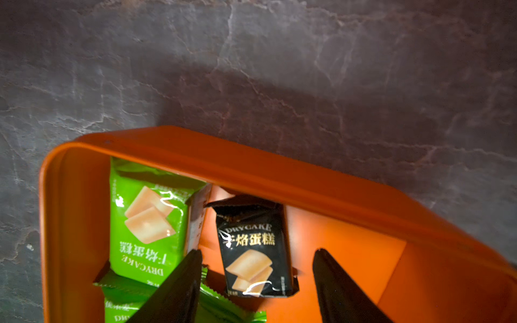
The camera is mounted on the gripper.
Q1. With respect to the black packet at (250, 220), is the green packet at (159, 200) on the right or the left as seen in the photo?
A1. left

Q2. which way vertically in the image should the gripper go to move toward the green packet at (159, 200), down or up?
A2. up

